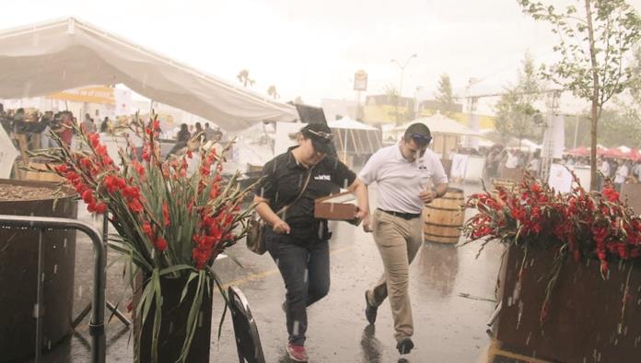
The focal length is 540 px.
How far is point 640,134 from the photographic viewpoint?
1171 inches

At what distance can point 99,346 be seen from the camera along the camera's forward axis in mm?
2459

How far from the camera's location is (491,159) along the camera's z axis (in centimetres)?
2925

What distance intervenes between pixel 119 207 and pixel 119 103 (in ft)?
62.6

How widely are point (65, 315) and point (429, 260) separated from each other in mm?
5584

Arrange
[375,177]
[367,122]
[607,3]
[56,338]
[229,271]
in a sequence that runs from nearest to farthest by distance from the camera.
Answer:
[56,338] → [375,177] → [229,271] → [607,3] → [367,122]

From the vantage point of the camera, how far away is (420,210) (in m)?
5.04

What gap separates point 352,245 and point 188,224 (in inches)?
276

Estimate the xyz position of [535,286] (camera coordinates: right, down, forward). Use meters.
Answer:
(1.76, 0.86, 4.43)

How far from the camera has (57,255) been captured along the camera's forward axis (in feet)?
13.1

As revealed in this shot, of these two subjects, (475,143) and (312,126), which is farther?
(475,143)

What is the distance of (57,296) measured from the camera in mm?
4047

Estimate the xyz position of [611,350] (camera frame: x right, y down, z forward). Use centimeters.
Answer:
(224, 130, 417)

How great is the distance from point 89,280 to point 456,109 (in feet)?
178

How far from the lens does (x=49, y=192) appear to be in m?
4.38

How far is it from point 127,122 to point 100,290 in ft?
3.40

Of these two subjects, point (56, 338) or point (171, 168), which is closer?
point (171, 168)

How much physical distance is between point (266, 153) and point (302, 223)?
54.7 feet

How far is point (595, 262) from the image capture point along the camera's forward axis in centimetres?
418

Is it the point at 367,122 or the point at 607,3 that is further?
the point at 367,122

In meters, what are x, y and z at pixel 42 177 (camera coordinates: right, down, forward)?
(-4.10, -0.06, 7.99)

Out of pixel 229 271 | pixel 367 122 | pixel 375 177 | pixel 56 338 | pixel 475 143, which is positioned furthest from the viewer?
pixel 367 122

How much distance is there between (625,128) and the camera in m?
40.3
